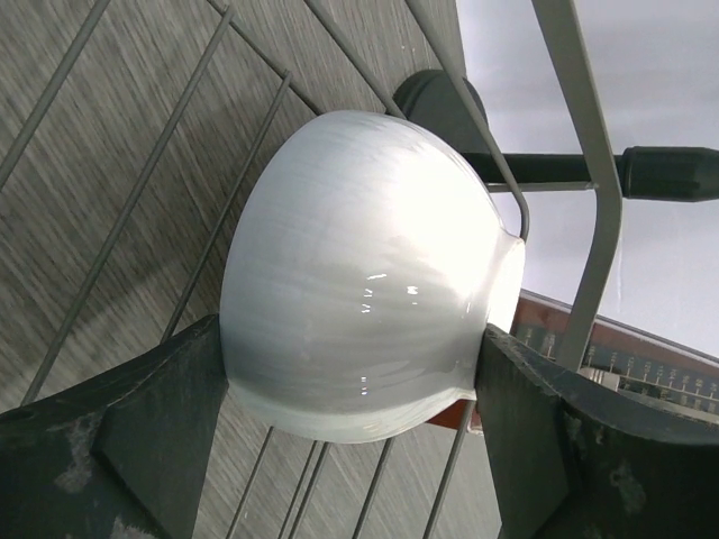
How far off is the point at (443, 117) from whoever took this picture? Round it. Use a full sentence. From where the picture was taken, the point at (443, 117) is about 11 inches away.
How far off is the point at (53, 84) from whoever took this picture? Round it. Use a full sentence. From where the picture was taken, the point at (53, 84) is about 5 inches away.
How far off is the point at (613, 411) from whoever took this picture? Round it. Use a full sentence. From where the picture was taken, the point at (613, 411) is about 3 inches away.
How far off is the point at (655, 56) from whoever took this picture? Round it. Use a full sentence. From where the picture was taken, the point at (655, 56) is about 11 inches away.
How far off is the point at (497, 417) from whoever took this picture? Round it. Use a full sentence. From where the picture was taken, the point at (497, 417) is about 5 inches away.
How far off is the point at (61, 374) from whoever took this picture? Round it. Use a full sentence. From where the picture was taken, the point at (61, 374) is about 6 inches away.
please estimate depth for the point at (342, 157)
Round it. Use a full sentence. Seen from the camera, the point at (342, 157) lies at a depth of 5 inches.
